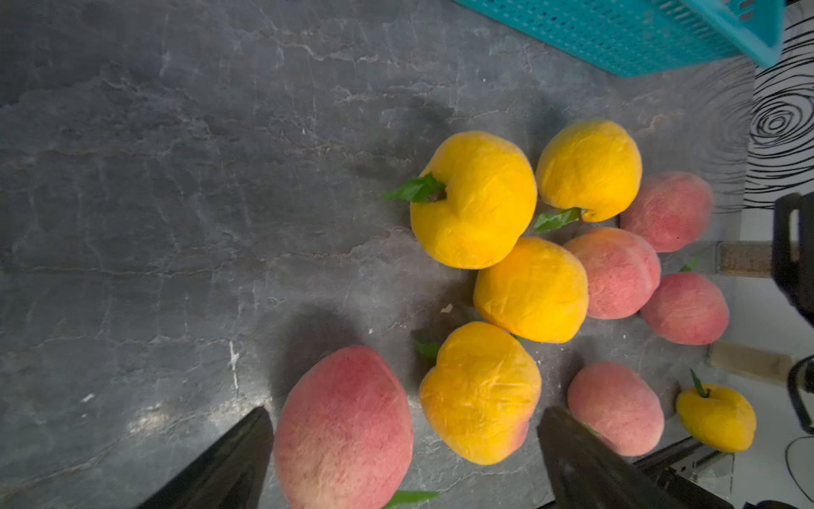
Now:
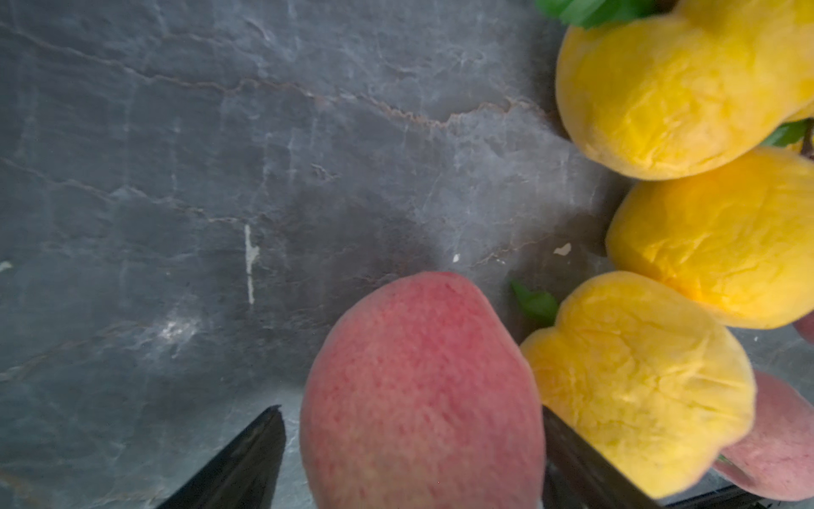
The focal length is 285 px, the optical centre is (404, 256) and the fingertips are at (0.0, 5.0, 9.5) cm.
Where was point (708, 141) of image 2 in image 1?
[479, 256]
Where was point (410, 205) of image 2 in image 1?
[333, 306]
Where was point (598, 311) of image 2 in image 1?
[452, 353]
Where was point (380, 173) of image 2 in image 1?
[311, 292]
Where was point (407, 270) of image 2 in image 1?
[338, 346]
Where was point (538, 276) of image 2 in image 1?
[433, 329]
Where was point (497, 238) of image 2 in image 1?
[397, 312]
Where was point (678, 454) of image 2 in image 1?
[495, 431]
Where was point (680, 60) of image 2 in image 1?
[447, 228]
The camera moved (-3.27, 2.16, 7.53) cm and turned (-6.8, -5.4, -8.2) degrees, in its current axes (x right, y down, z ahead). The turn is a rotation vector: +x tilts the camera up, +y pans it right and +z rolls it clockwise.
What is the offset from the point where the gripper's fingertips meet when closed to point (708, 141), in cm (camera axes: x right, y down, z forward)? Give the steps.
Match in image 1: (479, 256)
Lens distortion: small
With the camera's turn undone = (479, 256) rotated by (6.8, 5.4, 8.2) degrees = (511, 235)
Shift in x = 511 - 708 = -197 px
Pixels from centre = 511 - 404 = 107 px
Depth = (focal length × move right - pixels from centre × move ahead) / shift = (285 × (-3.27) - 107 × 7.53) / (-197) = (-931.95 - 805.71) / (-197) = -1737.66 / (-197) = 8.8 cm
Right of the camera ≈ 9.5 cm
Down from the camera ≈ -3.4 cm
From the fingertips = (right, down, depth) - fingertips = (9.5, -3.4, 8.8) - (0.0, 5.0, 9.5) = (9.5, -8.4, -0.7) cm
Between the fingers? no
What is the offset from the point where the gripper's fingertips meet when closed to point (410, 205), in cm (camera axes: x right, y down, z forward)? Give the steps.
Match in image 1: (333, 306)
Lens distortion: small, but non-square pixels can throw off triangulation
Estimated depth ≈ 11.4 cm
Right of the camera = (x - centre x) × depth / focal length = (410 - 404) × 11.4 / 285 = 0.2 cm
Down from the camera = (y - centre y) × depth / focal length = (205 - 256) × 11.4 / 285 = -2.0 cm
From the fingertips = (right, down, depth) - fingertips = (0.2, -2.0, 11.4) - (0.0, 5.0, 9.5) = (0.2, -7.0, 1.9) cm
Between the fingers? no
